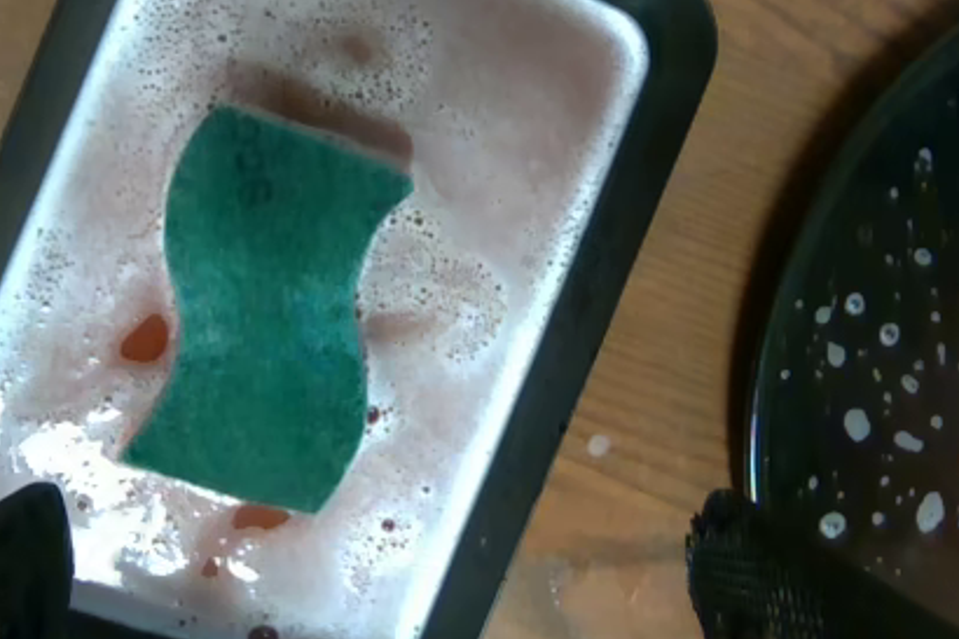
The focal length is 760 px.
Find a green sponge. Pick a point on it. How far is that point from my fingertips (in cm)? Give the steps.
Where the fingertips would meet: pixel (374, 528), depth ≈ 9.5 cm
Green sponge: pixel (265, 305), depth ≈ 23.9 cm
Forward = object depth − fingertip depth = 23.9 − 9.5 = 14.4 cm
Right of the fingertips ≈ -3.6 cm
Down from the fingertips ≈ -1.9 cm
Distance = √(forward² + right² + down²) = √(14.4² + (-3.6)² + (-1.9)²) = 15.0 cm
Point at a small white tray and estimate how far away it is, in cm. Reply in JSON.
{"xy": [672, 47], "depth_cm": 27.7}
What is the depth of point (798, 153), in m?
0.295
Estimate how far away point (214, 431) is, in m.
0.238
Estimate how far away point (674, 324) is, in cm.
29.0
